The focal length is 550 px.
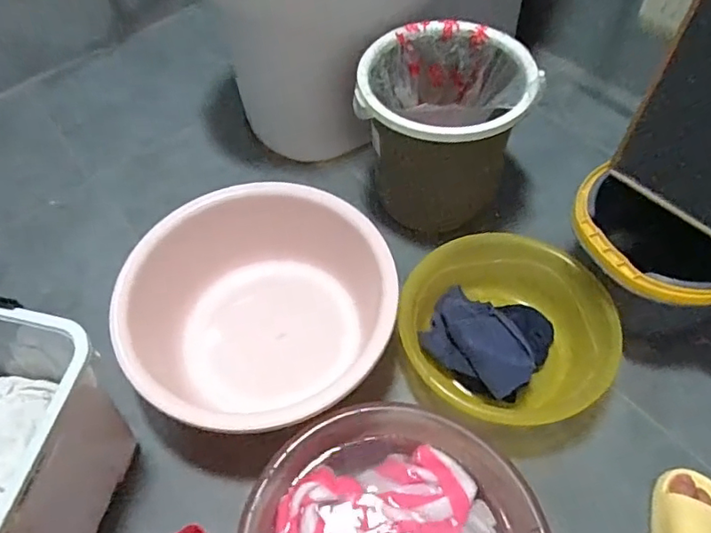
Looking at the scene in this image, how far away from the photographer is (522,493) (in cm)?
63.0

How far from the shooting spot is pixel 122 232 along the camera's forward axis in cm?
105.3

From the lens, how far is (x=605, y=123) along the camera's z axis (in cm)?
109.2

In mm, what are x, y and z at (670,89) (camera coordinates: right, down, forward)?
(343, -194, 617)

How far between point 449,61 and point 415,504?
0.662 metres

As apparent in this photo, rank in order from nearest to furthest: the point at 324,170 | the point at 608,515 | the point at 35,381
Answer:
the point at 35,381, the point at 608,515, the point at 324,170

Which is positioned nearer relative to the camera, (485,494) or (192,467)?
(485,494)

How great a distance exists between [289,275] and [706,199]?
0.563m

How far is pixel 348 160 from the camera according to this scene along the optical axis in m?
1.077

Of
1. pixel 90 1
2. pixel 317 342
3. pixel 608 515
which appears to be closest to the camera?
pixel 608 515

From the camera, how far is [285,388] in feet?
2.882

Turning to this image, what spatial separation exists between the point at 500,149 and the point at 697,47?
346 millimetres

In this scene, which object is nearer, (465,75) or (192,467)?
(192,467)

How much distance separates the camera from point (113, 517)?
28.11 inches

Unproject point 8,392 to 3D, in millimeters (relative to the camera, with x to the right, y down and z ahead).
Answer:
(-420, 152, 654)

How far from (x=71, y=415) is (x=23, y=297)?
16.35 inches

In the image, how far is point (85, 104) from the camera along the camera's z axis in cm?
121.0

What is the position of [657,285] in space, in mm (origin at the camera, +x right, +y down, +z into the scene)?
(374, 24, 701)

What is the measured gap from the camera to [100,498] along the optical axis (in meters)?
0.701

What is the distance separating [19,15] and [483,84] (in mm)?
1099

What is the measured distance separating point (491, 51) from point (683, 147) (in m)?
0.351

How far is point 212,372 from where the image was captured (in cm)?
84.5

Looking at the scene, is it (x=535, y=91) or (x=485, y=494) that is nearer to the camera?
(x=485, y=494)
